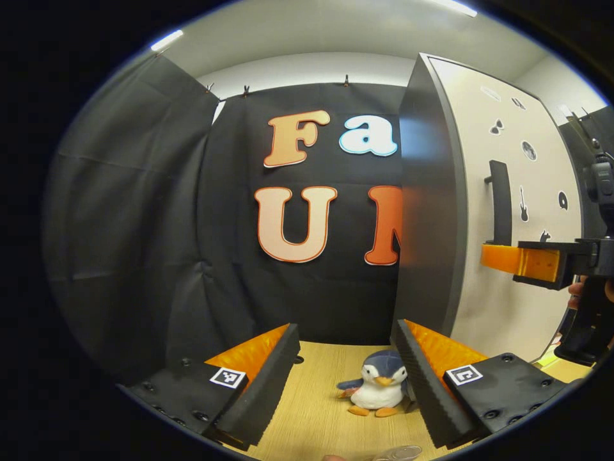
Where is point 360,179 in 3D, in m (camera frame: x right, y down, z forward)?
(0.188, -0.211, 0.702)

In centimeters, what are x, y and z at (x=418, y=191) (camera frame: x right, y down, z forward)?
(24.7, -10.3, 40.3)

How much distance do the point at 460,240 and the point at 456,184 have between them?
89 millimetres

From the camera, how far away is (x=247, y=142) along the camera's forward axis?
2.680 ft

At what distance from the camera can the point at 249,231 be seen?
799 mm

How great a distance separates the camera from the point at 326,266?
0.711 m

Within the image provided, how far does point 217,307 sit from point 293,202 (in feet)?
1.992

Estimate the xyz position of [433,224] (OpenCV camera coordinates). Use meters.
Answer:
(0.222, -0.013, 0.311)

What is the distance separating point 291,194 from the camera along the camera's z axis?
0.755m

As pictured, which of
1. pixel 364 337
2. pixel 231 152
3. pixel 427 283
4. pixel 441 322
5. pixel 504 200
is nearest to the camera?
pixel 504 200

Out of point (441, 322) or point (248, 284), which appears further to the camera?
point (248, 284)

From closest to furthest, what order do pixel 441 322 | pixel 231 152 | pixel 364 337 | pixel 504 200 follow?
pixel 504 200, pixel 441 322, pixel 364 337, pixel 231 152

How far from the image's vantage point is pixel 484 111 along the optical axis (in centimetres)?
17.8

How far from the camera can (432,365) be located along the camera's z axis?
0.068 metres

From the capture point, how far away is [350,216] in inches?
27.42

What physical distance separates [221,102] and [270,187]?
0.735m

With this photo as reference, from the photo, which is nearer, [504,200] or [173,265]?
[504,200]

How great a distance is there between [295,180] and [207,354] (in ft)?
3.101

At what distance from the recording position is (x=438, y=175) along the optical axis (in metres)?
0.283

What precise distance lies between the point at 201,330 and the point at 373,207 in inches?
35.96

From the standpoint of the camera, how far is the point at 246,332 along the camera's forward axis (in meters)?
0.802

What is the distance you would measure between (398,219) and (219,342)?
0.982 m

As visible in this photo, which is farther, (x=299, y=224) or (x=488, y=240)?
(x=299, y=224)
